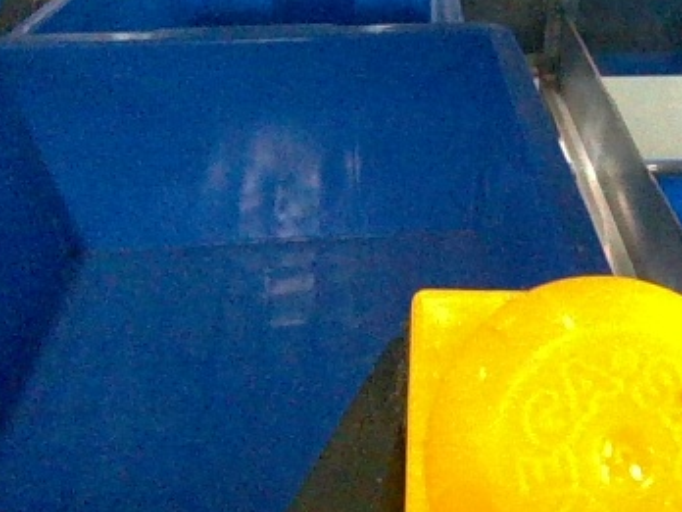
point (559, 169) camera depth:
38.0 centimeters.
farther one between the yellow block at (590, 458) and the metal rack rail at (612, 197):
The metal rack rail.
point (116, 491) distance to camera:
46.6 centimeters.
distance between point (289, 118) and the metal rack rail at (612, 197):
32.2 centimeters.
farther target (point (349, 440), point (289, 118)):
Point (289, 118).
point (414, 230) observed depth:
61.5 centimeters.
